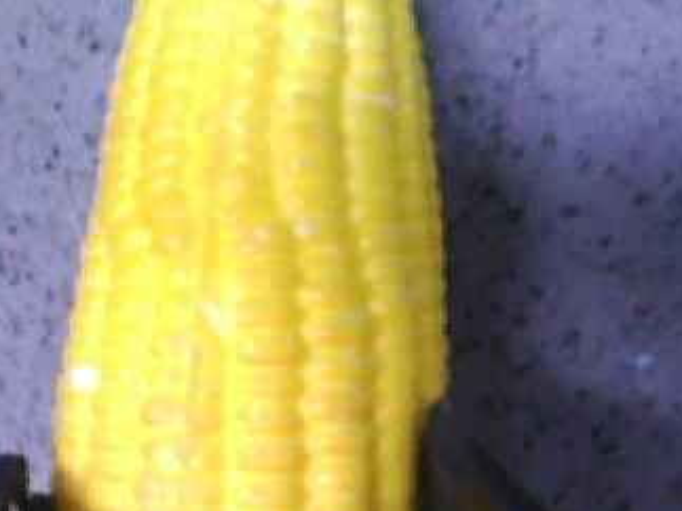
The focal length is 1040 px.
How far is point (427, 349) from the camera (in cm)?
11.3
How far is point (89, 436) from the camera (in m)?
0.105
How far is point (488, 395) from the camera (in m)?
0.154
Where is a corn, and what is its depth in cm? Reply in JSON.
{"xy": [254, 357], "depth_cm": 10.1}
